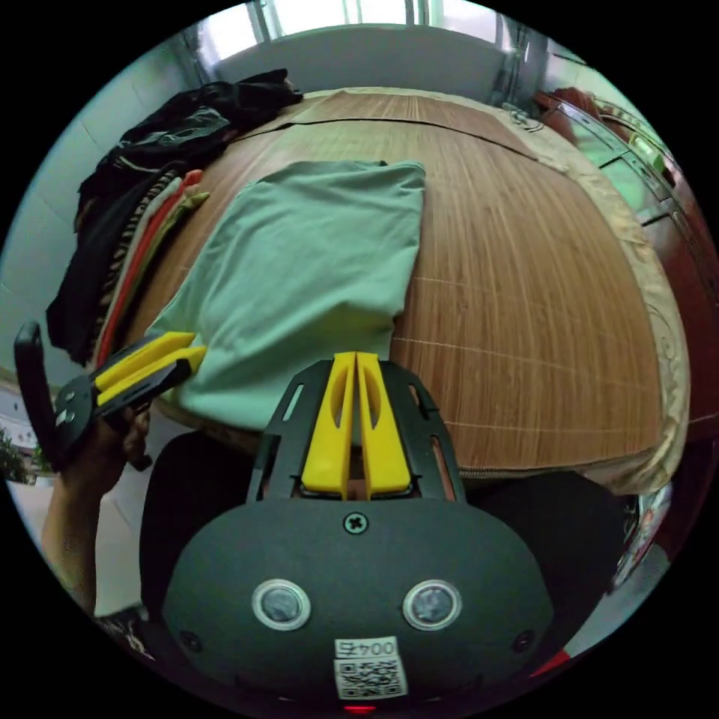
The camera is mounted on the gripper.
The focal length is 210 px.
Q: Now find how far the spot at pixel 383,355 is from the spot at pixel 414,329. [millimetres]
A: 46 mm
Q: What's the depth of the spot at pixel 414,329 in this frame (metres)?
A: 0.210 m
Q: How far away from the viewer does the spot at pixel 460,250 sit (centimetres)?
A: 22.9 cm
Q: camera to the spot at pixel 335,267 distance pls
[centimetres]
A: 21.9 cm
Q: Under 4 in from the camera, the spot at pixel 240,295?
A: nope
